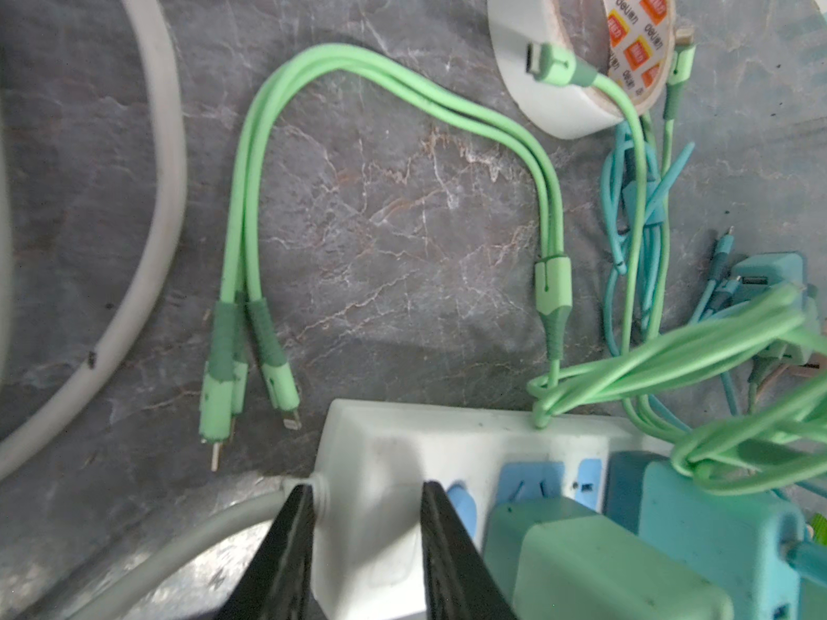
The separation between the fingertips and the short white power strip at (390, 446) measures 2 cm.
